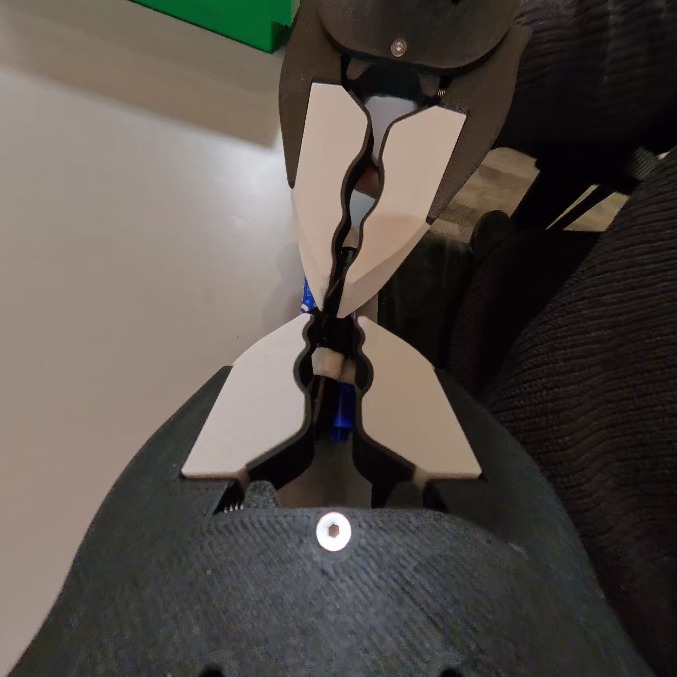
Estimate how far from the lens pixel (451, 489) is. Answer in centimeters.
About 6.1 cm.

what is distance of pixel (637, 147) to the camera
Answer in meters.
0.254 m from the camera.

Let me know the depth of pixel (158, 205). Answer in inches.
That's 7.5 in.

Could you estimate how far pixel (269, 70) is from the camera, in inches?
It's 10.8 in away.

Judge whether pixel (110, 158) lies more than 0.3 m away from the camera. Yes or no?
No

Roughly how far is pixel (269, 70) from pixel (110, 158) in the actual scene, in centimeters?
Straight line: 18.1 cm.

